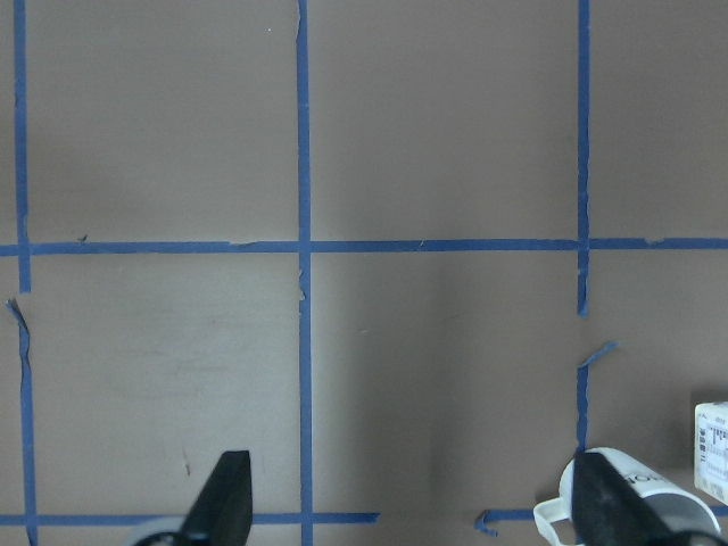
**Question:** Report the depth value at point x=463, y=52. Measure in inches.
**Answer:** That's 17 inches.

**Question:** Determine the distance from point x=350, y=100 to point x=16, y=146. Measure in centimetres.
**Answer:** About 28 centimetres apart.

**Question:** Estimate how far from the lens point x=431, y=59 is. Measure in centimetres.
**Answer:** Roughly 44 centimetres from the viewpoint.

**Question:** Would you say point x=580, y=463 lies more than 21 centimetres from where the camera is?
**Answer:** Nope.

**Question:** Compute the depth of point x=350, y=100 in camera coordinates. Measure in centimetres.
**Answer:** It's about 44 centimetres away.

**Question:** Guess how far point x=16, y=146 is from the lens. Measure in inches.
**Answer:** About 17 inches from the camera.

